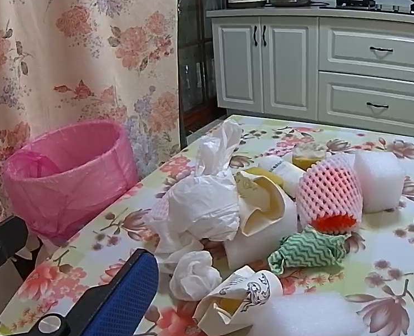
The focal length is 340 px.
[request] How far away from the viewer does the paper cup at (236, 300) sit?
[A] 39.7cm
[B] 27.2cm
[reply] [B] 27.2cm
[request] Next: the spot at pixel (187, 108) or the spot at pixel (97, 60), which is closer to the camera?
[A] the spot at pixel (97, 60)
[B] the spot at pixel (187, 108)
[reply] [A] the spot at pixel (97, 60)
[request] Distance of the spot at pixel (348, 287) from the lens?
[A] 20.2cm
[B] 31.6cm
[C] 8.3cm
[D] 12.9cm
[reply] [B] 31.6cm
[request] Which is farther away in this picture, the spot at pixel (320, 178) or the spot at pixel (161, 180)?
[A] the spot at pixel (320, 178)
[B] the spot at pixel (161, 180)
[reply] [B] the spot at pixel (161, 180)
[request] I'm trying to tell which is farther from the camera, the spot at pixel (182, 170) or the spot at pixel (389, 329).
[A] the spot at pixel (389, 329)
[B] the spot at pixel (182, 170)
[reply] [B] the spot at pixel (182, 170)
